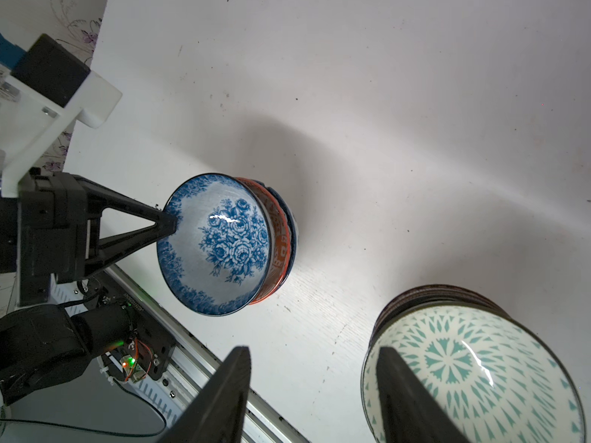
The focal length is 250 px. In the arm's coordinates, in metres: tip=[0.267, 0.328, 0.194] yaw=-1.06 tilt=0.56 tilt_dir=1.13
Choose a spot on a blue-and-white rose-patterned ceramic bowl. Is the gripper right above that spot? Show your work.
Blue-and-white rose-patterned ceramic bowl: at (215, 257)
Going straight down, the gripper lands at: (368, 266)
Error right in the image: about -0.150 m
Error up in the image: about 0.008 m
Image right, in the arm's axes = (cos(yaw), sin(yaw)) = (cos(-1.06), sin(-1.06)) = (0.489, -0.872)
Image up, in the arm's axes = (-sin(yaw), cos(yaw)) = (0.872, 0.489)
Move = error right * image right + error up * image up = -0.150 * (0.489, -0.872) + 0.008 * (0.872, 0.489) = (-0.066, 0.135) m
Target = tip + move = (0.267, 0.328) + (-0.066, 0.135) = (0.201, 0.463) m
Distance to move = sqrt((-0.066)^2 + 0.135^2) = 0.150 m
Lined up (within 0.02 m)? 0.150 >= 0.02, so no
